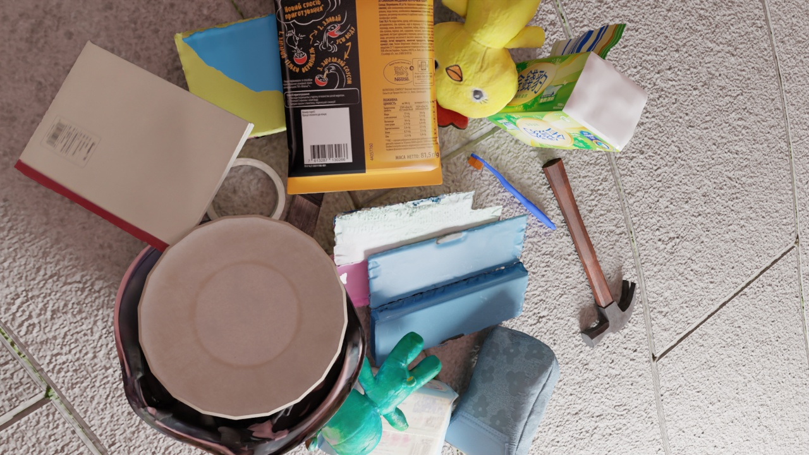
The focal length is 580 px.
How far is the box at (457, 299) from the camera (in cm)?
75.7
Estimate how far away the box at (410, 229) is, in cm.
72.4
